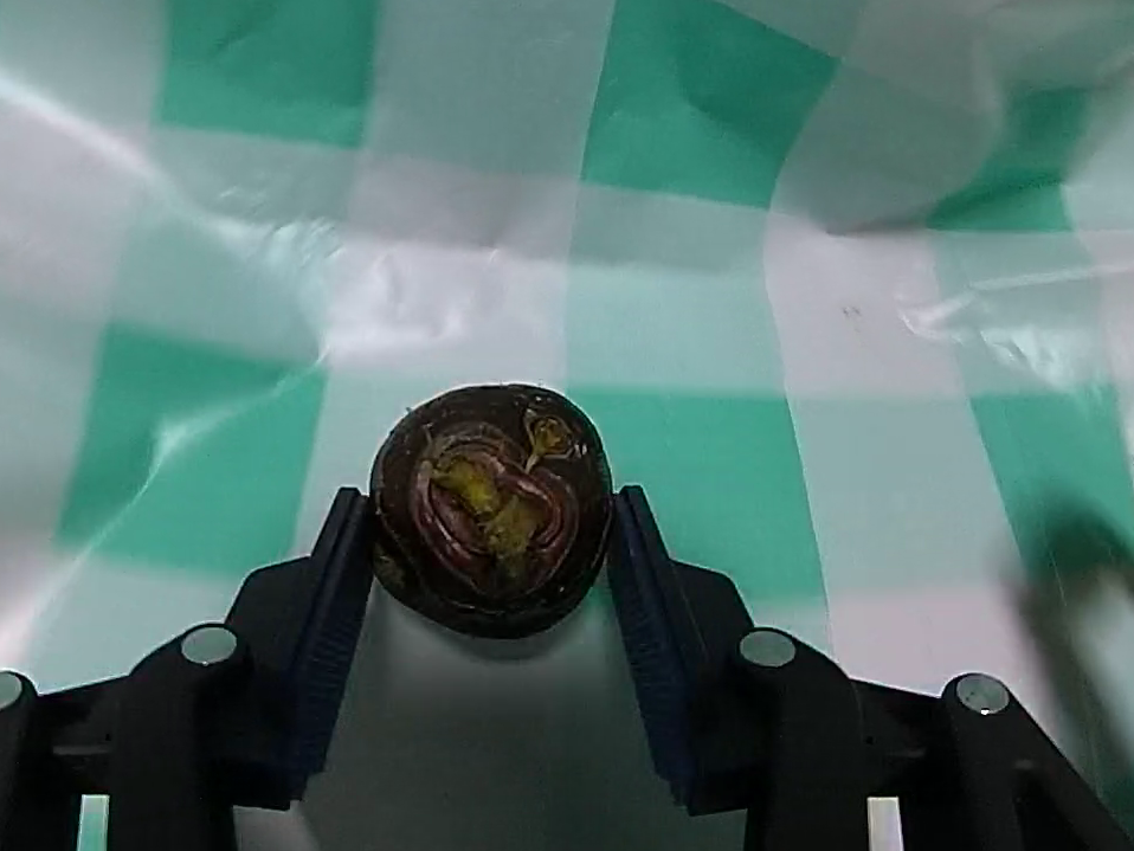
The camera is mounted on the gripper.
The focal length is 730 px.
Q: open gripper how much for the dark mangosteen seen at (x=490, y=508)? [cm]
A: 4 cm.
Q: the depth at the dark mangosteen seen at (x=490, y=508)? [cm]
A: 10 cm.
